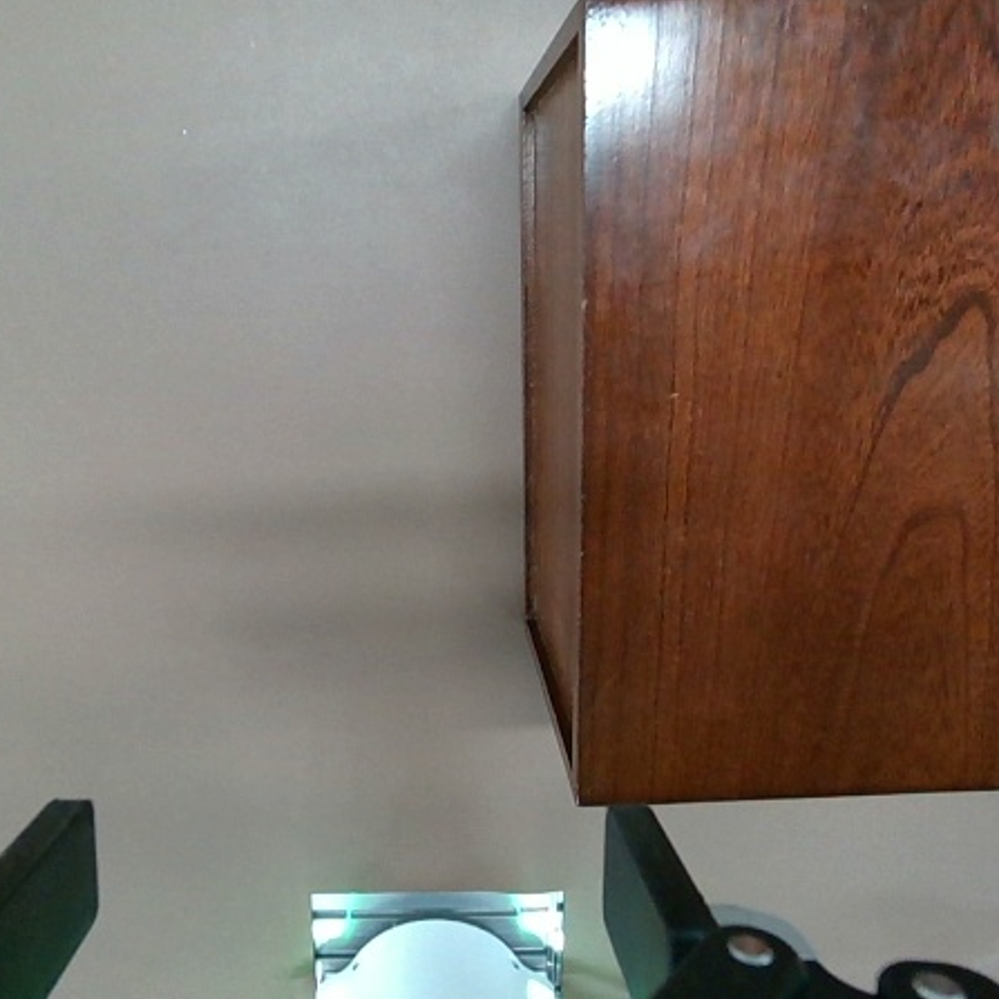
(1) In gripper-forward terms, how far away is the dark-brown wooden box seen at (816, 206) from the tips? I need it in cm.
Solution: 18.4
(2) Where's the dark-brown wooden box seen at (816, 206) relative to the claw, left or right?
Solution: right
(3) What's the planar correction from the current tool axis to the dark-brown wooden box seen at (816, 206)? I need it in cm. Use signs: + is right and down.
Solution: 17.0, -16.1
